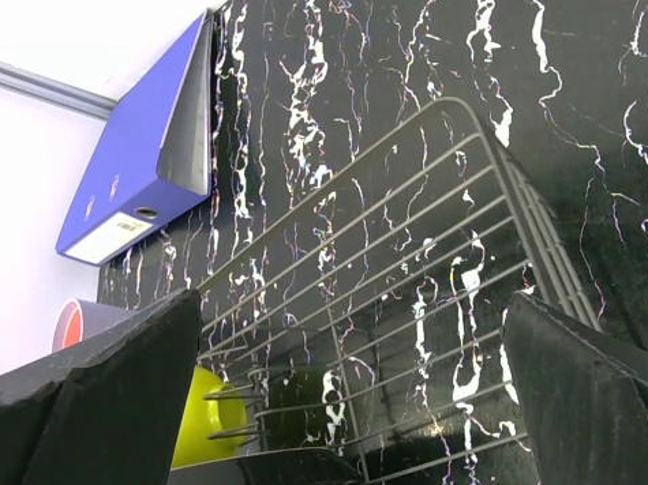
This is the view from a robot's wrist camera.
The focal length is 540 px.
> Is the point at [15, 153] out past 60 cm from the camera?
yes
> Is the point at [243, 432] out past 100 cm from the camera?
no
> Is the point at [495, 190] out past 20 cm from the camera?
yes
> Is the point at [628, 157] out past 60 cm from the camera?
no
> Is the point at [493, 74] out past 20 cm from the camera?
yes
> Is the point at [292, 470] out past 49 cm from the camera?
no
